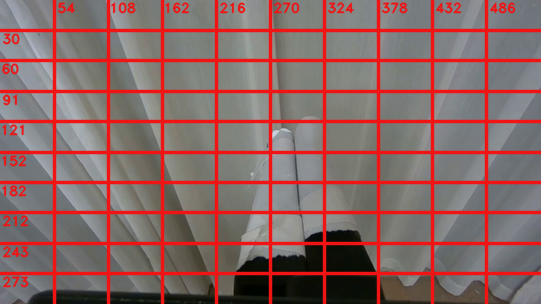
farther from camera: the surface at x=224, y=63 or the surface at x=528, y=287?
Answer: surface at x=528, y=287
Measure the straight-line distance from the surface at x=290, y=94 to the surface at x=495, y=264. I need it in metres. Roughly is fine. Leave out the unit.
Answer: 0.77
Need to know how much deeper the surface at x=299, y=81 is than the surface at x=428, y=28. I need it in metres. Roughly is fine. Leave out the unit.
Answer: 0.09
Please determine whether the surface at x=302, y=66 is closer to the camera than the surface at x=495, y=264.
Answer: yep
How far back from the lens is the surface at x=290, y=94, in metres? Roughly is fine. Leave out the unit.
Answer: 0.51
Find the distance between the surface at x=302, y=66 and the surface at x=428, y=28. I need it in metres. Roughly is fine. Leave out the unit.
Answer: 0.20
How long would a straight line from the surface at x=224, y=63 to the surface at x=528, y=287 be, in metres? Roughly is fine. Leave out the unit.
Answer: 1.02
